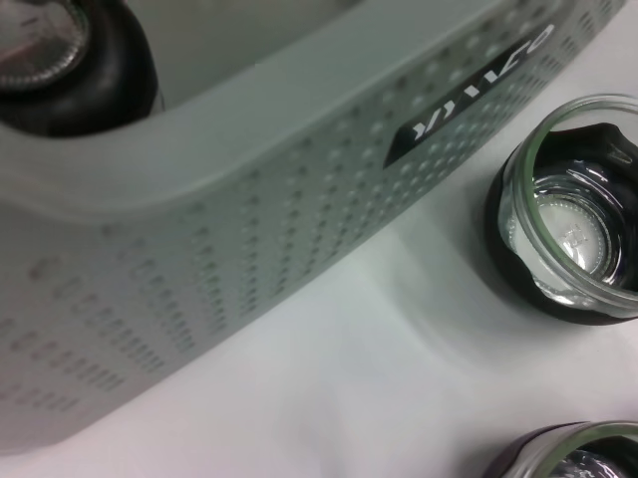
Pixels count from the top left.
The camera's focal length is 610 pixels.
* **pixel [342, 378] z distance from camera (cm):** 21.5
* **pixel [211, 201] to pixel [342, 92] straight line (cm):** 2.9
* **spatial distance pixel [120, 272] to pixel [27, 369] (cm):** 3.1
* **depth of pixel [175, 370] (cm):** 20.2
* **pixel [120, 272] distance from lens (cm):** 9.5
* **pixel [472, 77] camera range (cm):** 13.2
* **distance camera to pixel [342, 92] (cm):** 7.4
